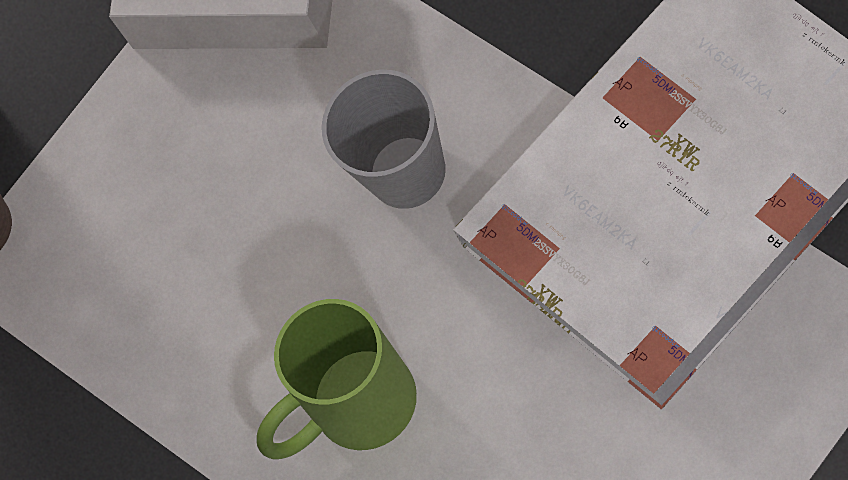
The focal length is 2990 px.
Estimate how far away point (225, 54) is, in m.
1.969
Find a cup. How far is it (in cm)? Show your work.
Location: (386, 137)
Edges: (328, 152), (437, 129)
Size in pixels = √((437 - 328)² + (152 - 129)²) = 111 px
Physical size ≈ 6.9 cm
Depth = focal length × physical size / size in pixels = 2990 × 6.9 / 111 = 185.9 cm
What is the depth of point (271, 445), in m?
1.798
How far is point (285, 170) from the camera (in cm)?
192.9
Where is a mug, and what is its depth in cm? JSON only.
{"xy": [333, 368], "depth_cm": 186.8}
